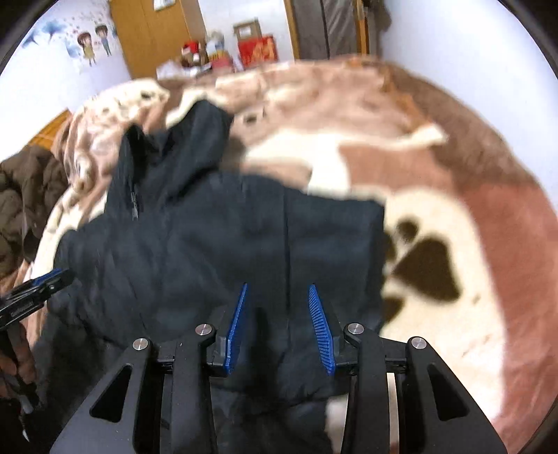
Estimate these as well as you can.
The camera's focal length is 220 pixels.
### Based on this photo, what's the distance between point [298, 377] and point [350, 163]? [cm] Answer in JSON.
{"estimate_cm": 25.8}

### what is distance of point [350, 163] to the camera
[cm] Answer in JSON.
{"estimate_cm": 27.0}

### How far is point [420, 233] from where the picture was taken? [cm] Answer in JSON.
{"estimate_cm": 18.9}

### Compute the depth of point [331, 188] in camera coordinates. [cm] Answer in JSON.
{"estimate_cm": 25.1}

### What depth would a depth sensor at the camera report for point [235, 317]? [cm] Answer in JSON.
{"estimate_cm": 8.5}

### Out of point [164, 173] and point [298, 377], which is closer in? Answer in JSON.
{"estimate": "point [298, 377]"}

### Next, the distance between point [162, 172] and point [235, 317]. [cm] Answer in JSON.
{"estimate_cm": 26.4}

